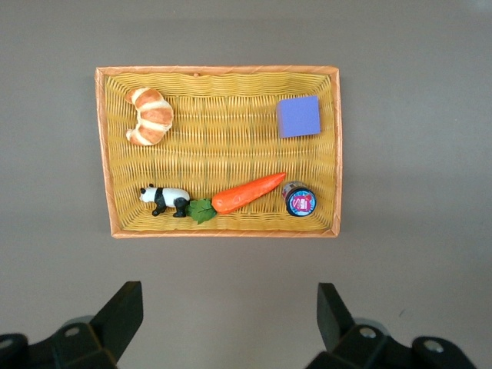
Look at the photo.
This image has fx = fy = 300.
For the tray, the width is 27.7 centimeters.
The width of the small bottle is 4.8 centimeters.
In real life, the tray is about 39.6 centimeters long.
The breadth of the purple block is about 6.7 centimeters.
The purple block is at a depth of 47.8 centimeters.
